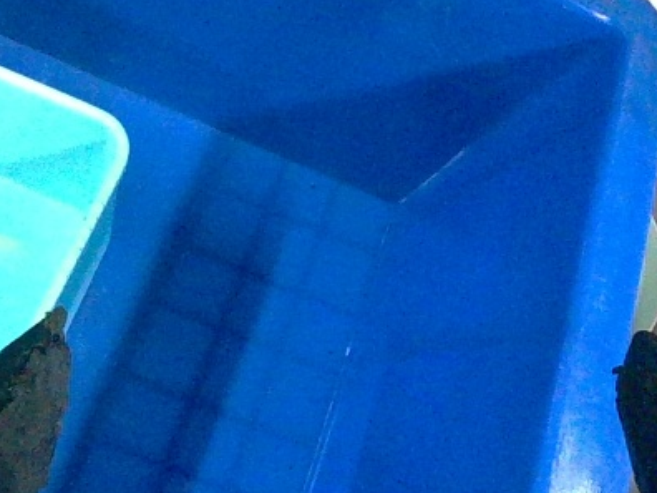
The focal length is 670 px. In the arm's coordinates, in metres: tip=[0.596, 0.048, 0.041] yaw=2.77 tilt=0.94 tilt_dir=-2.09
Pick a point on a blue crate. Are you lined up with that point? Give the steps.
Blue crate: pixel (349, 332)
Where the gripper would land if lowered vertically: (213, 426)
Offset right in the picture ~ 0.059 m
Offset up in the picture ~ 0.042 m
Picture right, in the arm's axes = (cos(yaw), sin(yaw)) = (cos(2.77), sin(2.77)) = (-0.932, 0.363)
Picture up, in the arm's axes = (-sin(yaw), cos(yaw)) = (-0.363, -0.932)
Move = offset right * picture right + offset up * picture up = 0.059 * (-0.932, 0.363) + 0.042 * (-0.363, -0.932) = (-0.070, -0.018) m
Goal = tip + move = (0.596, 0.048) + (-0.070, -0.018) = (0.526, 0.030) m
Length of the move = sqrt((-0.070)**2 + (-0.018)**2) = 0.072 m
Lined up (within 0.02 m)? 0.072 >= 0.02, so no
